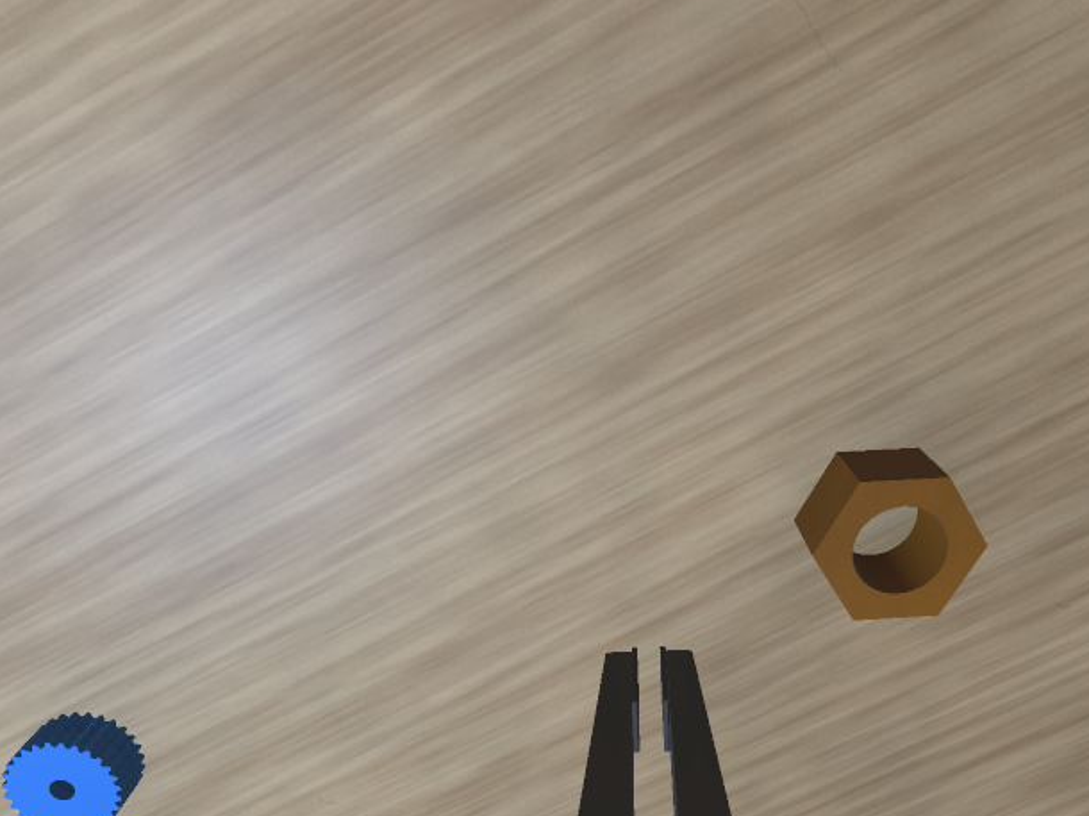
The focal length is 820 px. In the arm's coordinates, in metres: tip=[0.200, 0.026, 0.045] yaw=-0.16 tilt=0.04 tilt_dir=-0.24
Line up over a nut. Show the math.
Nut: at (904, 566)
Spot straight below the gripper: (634, 519)
Error right in the picture ≈ 0.071 m
Error up in the picture ≈ -0.013 m
Picture right, in the arm's axes = (cos(yaw), sin(yaw)) = (cos(-0.16), sin(-0.16)) = (0.987, -0.159)
Picture up, in the arm's axes = (-sin(yaw), cos(yaw)) = (0.159, 0.987)
Move = error right × picture right + error up × picture up = 0.071 × (0.987, -0.159) + (-0.013) × (0.159, 0.987) = (0.068, -0.024) m
New position = tip + move = (0.200, 0.026) + (0.068, -0.024) = (0.268, 0.002) m
Length of the move = √(0.068² + (-0.024)²) = 0.072 m
Lined up to begin with (within 0.02 m)? 0.072 ≥ 0.02, so no
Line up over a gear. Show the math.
Gear: at (74, 774)
Spot straight below the gripper: (634, 519)
Error right in the picture ≈ -0.153 m
Error up in the picture ≈ -0.060 m
Picture right, in the arm's axes = (cos(yaw), sin(yaw)) = (cos(-0.16), sin(-0.16)) = (0.987, -0.159)
Picture up, in the arm's axes = (-sin(yaw), cos(yaw)) = (0.159, 0.987)
Move = error right × picture right + error up × picture up = -0.153 × (0.987, -0.159) + (-0.060) × (0.159, 0.987) = (-0.161, -0.035) m
New position = tip + move = (0.200, 0.026) + (-0.161, -0.035) = (0.039, -0.009) m
Length of the move = √((-0.161)² + (-0.035)²) = 0.165 m
Lined up to begin with (within 0.02 m)? 0.165 ≥ 0.02, so no
